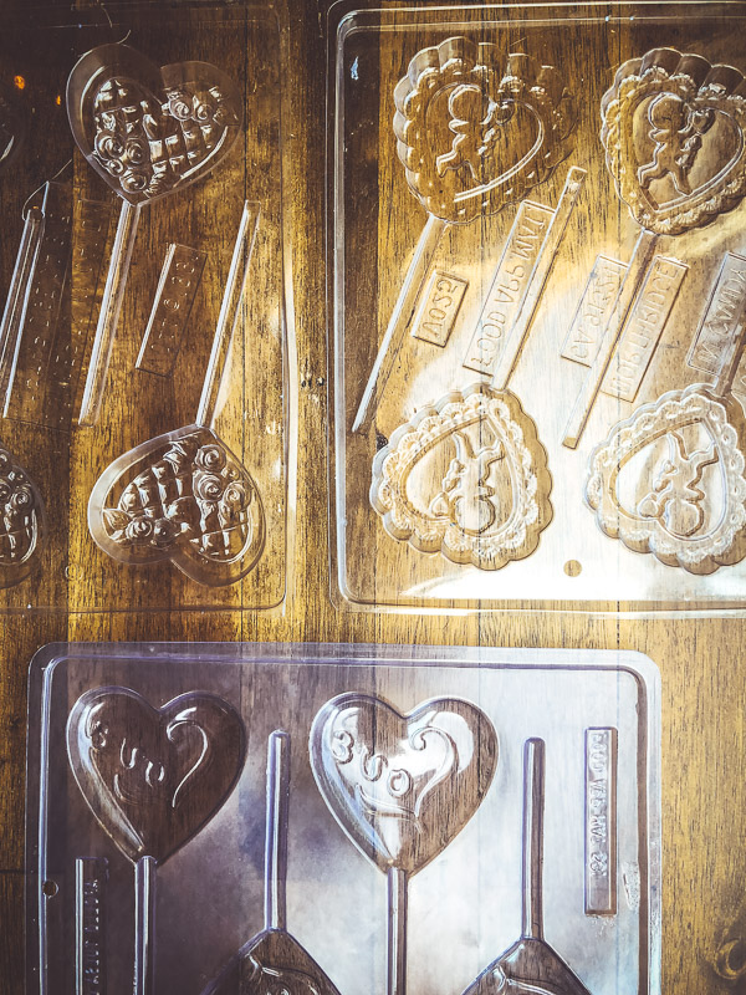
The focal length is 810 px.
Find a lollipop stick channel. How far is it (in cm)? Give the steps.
Location: (228, 312)
Opposite edges: (203, 427), (255, 203)
Span in the image = √((255 − 203)² + (427 − 203)²) = 230 px
True span ≈ 8.1 cm
Depth = focal length × true span / span in the image = 810 × 8.1 / 230 = 28.5 cm
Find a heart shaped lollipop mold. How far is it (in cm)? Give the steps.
Location: (402, 774)
Opposite edges: (312, 761), (489, 784)
Span in the image = √((489 − 312)² + (784 − 761)²) = 178 px
True span ≈ 6.1 cm
Depth = focal length × true span / span in the image = 810 × 6.1 / 178 = 27.8 cm
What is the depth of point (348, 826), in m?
0.279
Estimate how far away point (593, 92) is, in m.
0.278
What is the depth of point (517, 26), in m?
0.279
